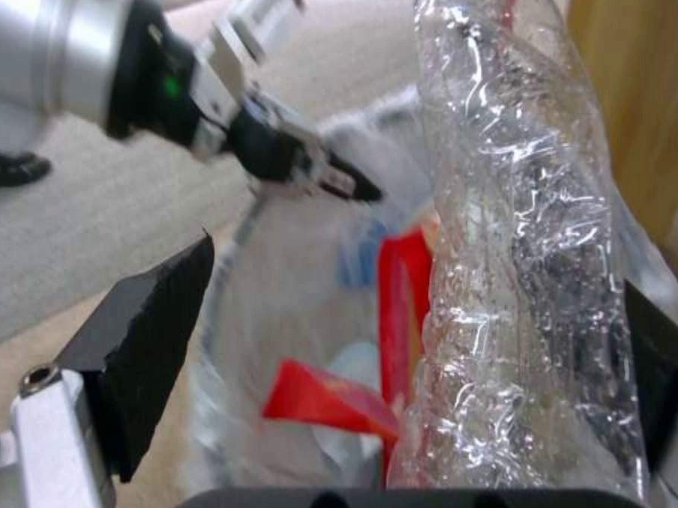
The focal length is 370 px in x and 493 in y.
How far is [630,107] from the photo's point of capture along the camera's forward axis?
402mm

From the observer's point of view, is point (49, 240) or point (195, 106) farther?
point (49, 240)

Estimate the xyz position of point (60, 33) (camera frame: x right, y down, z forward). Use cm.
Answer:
(-13.0, -7.7, 16.5)

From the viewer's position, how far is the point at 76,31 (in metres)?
0.17

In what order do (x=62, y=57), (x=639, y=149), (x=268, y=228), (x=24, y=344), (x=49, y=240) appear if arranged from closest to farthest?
(x=62, y=57), (x=268, y=228), (x=639, y=149), (x=24, y=344), (x=49, y=240)

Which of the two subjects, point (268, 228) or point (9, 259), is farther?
point (9, 259)

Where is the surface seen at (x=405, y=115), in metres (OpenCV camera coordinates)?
(0.044, -0.070, 0.243)

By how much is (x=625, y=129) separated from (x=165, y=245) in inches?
32.81

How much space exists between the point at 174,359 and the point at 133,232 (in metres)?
0.89

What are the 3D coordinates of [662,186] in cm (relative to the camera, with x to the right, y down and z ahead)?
(49.8, -7.8, 56.0)

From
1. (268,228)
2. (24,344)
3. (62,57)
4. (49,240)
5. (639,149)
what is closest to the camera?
(62,57)

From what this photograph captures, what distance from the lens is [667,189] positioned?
57.6 centimetres

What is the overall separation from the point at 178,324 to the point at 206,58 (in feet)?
0.45

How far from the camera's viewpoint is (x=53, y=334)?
69.2cm

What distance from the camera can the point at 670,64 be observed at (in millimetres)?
411

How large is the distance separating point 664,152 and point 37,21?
68.6 centimetres

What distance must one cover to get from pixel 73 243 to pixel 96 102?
2.858 ft

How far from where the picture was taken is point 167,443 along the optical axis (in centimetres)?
53.1

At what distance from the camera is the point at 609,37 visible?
0.33 m

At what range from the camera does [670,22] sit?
0.37m

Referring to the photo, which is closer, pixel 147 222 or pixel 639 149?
pixel 639 149

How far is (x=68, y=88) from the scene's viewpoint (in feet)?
0.57

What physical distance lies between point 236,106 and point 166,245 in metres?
0.70
